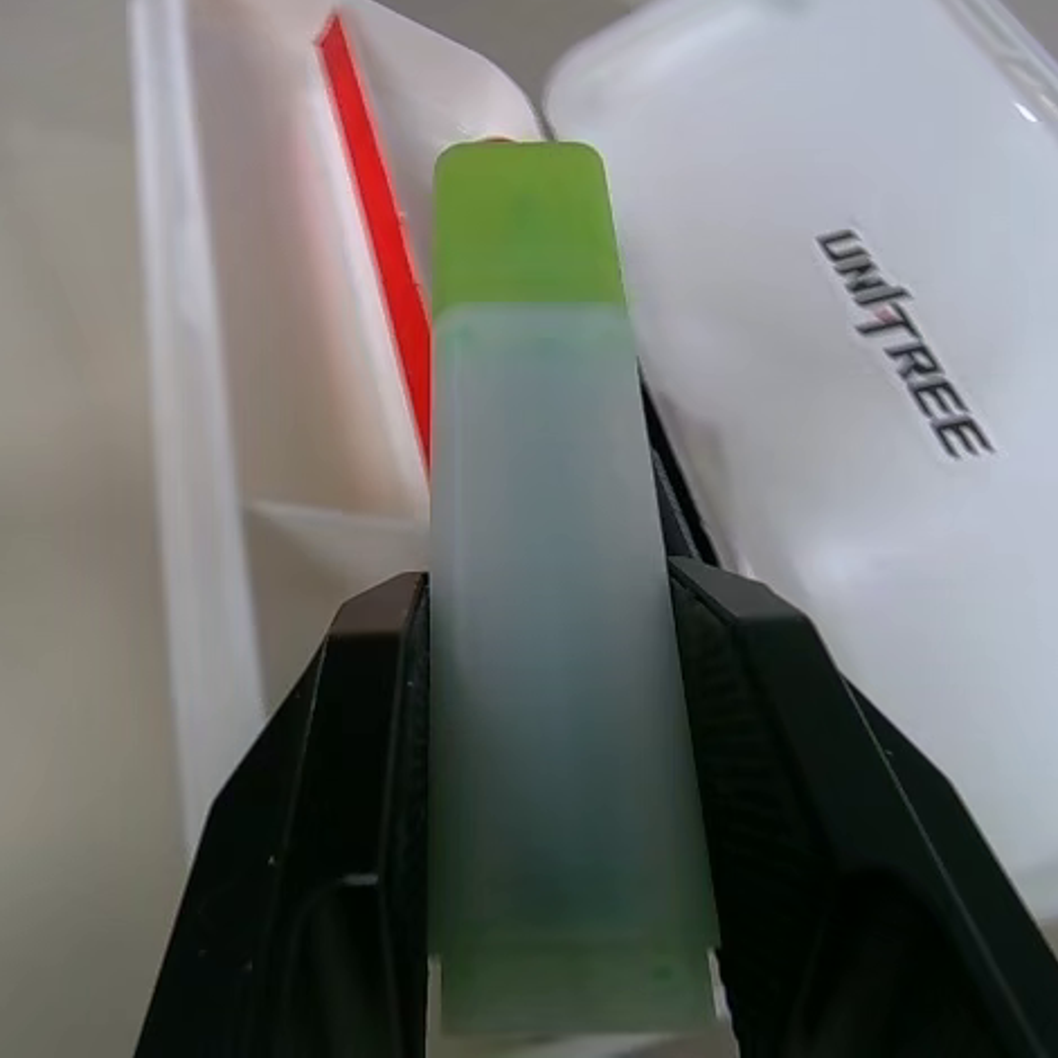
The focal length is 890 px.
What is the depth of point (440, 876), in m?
0.07
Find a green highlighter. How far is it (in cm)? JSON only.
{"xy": [572, 912], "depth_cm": 7.3}
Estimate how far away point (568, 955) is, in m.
0.07
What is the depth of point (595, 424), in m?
0.10
